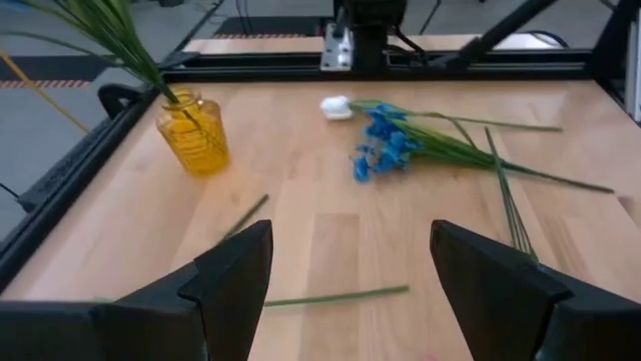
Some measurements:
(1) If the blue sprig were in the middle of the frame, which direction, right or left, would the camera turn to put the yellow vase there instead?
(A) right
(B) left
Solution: B
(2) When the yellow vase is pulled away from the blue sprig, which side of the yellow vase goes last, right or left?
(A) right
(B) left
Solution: A
